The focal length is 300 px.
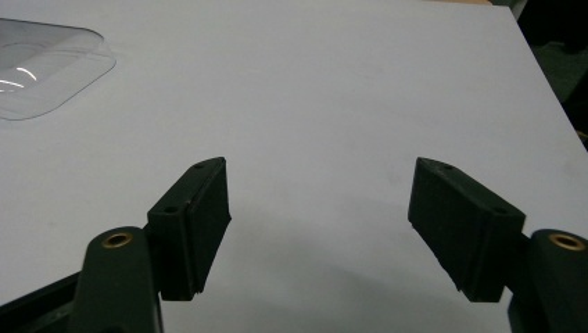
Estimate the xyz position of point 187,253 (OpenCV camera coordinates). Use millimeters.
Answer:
(-24, 20, 69)

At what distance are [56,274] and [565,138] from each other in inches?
10.77

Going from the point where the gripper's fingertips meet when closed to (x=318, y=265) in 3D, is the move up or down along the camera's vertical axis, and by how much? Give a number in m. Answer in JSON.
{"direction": "down", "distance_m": 0.036}

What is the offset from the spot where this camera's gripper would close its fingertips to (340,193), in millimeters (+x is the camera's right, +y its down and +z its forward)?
(15, 7, 41)

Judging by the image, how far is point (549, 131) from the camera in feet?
0.598

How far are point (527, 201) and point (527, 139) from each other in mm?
51

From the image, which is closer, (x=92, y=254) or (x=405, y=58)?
(x=92, y=254)

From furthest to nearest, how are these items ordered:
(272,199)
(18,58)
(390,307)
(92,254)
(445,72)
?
(18,58) → (445,72) → (272,199) → (390,307) → (92,254)

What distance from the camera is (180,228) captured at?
0.067m

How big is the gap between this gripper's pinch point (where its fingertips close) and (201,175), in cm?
4.4

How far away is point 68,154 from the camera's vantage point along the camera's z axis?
0.175 meters

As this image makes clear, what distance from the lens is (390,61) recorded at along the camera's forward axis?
9.45 inches

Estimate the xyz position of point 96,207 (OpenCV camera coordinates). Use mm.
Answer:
(-98, 21, 149)

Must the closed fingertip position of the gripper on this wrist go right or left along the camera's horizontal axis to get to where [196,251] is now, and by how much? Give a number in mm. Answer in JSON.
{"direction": "left", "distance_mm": 32}

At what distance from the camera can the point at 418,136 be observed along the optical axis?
18.1cm

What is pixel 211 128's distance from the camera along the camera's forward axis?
0.188 metres

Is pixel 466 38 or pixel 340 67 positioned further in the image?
pixel 466 38

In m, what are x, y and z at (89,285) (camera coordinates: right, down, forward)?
(-0.036, 0.021, 0.053)

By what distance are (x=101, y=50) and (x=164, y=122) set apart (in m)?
0.132

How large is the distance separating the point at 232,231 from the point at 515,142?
16.9 cm

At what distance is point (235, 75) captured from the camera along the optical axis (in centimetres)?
22.9

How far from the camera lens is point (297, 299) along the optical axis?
0.118 metres

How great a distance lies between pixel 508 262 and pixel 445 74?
19.4 centimetres

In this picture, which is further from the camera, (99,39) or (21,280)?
(99,39)

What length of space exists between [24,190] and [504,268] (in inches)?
8.26

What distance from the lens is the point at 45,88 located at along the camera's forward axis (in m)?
0.223

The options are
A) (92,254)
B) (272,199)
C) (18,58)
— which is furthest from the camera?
(18,58)
